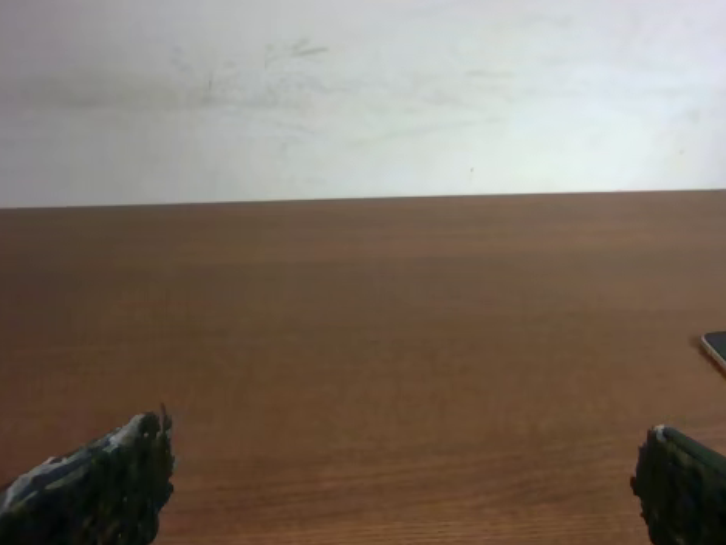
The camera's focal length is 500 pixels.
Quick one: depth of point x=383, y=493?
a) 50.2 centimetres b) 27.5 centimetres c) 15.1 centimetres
b
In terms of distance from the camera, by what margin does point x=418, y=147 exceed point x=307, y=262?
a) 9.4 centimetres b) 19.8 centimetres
a
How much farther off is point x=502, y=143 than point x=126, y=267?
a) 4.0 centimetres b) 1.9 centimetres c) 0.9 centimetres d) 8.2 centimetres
d
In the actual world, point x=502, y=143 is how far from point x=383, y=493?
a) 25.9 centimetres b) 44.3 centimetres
b
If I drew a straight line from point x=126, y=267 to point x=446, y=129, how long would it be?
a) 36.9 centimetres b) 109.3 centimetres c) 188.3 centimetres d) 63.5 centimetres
a
